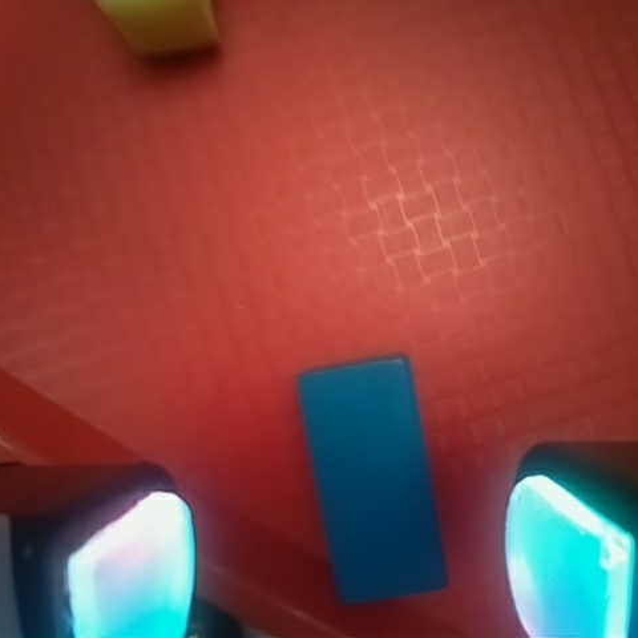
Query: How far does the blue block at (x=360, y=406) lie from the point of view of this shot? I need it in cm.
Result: 11.0 cm
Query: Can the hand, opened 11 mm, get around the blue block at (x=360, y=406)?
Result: no
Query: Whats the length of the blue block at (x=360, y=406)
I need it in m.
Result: 0.060 m
